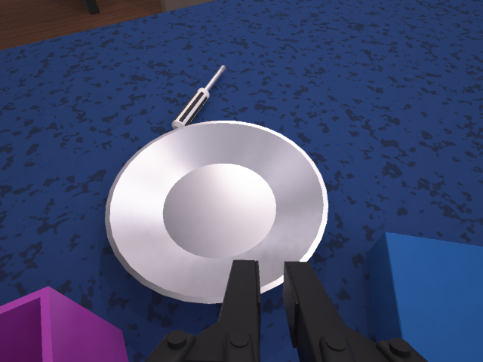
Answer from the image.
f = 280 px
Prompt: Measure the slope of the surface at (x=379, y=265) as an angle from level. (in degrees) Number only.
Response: 90

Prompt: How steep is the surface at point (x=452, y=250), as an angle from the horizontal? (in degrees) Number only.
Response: 0

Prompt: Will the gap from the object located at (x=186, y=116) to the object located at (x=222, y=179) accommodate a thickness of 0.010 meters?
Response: yes

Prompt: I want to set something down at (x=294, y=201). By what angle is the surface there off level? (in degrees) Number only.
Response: 34

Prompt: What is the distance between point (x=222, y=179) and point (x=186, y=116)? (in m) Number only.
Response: 0.079

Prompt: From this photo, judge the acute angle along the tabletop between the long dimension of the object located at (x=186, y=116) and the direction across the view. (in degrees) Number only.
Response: 70

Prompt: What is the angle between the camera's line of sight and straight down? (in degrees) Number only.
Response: 39

